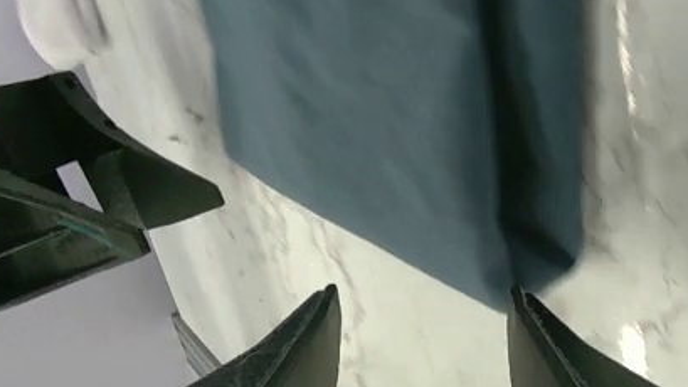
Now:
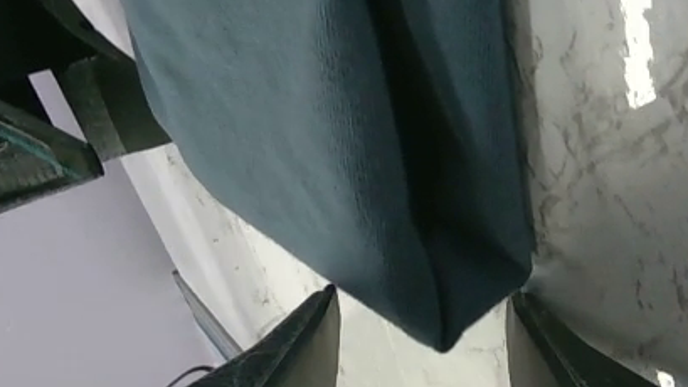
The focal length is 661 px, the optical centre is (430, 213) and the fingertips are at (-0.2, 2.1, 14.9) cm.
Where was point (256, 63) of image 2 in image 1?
[386, 95]
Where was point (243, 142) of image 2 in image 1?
[358, 155]
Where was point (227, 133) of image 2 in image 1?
[343, 149]
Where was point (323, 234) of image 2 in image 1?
[426, 223]
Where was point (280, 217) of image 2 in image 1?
[382, 214]
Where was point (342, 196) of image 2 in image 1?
[454, 190]
